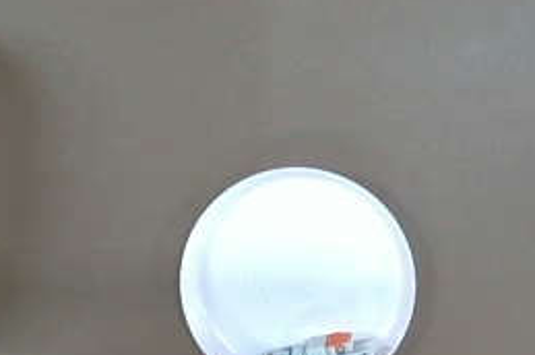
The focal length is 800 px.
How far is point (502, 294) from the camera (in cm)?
64.1
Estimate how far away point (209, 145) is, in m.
0.633
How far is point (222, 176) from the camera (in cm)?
63.6
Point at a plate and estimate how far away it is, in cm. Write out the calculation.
Pixel: (296, 259)
Opposite edges: (180, 283), (414, 283)
Size in pixels = 414 - 180 = 234 px
True size ≈ 18.4 cm
Depth = focal length * true size / size in pixels = 800 * 18.4 / 234 = 62.9 cm
